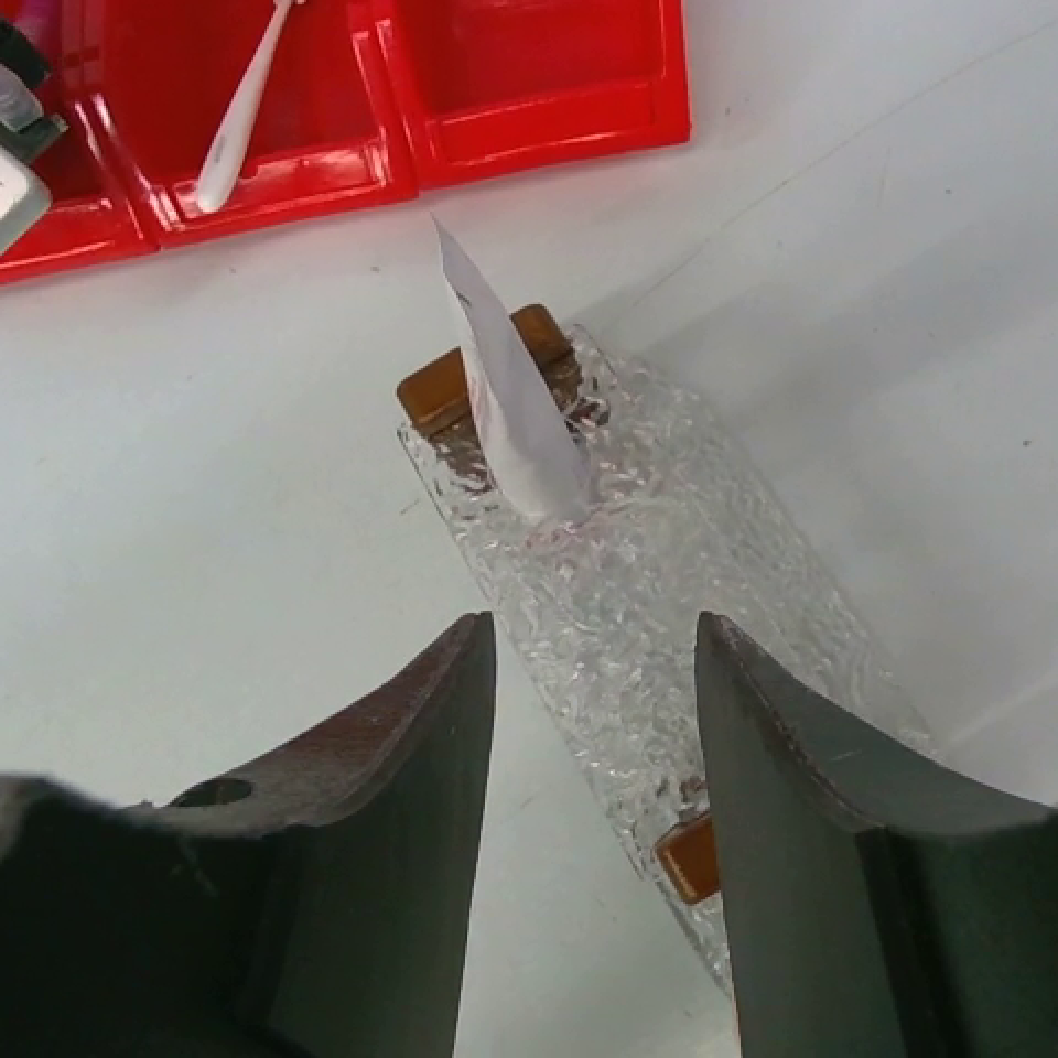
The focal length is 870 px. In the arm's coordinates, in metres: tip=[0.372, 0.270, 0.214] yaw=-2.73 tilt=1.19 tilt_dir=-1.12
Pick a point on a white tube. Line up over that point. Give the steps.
White tube: at (1, 89)
Going straight down, the gripper lands at: (645, 726)
Gap right in the image ≈ -0.192 m
Gap up in the image ≈ 0.184 m
Image right, in the arm's axes = (cos(yaw), sin(yaw)) = (cos(-2.73), sin(-2.73)) = (-0.916, -0.400)
Image up, in the arm's axes = (-sin(yaw), cos(yaw)) = (0.400, -0.916)
Move = gap right × image right + gap up × image up = -0.192 × (-0.916, -0.400) + 0.184 × (0.400, -0.916) = (0.249, -0.092) m
Goal = tip + move = (0.372, 0.270) + (0.249, -0.092) = (0.621, 0.178) m
Length of the move = √(0.249² + (-0.092)²) = 0.265 m
Lined up already (within 0.02 m)? 0.265 ≥ 0.02, so no
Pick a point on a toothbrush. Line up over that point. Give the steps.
Toothbrush: at (234, 131)
Going straight down, the gripper lands at: (645, 726)
Gap right in the image ≈ -0.170 m
Gap up in the image ≈ 0.246 m
Image right, in the arm's axes = (cos(yaw), sin(yaw)) = (cos(-2.73), sin(-2.73)) = (-0.916, -0.400)
Image up, in the arm's axes = (-sin(yaw), cos(yaw)) = (0.400, -0.916)
Move = gap right × image right + gap up × image up = -0.170 × (-0.916, -0.400) + 0.246 × (0.400, -0.916) = (0.254, -0.157) m
Goal = tip + move = (0.372, 0.270) + (0.254, -0.157) = (0.626, 0.113) m
Length of the move = √(0.254² + (-0.157)²) = 0.299 m
Lined up already (within 0.02 m)? 0.299 ≥ 0.02, so no
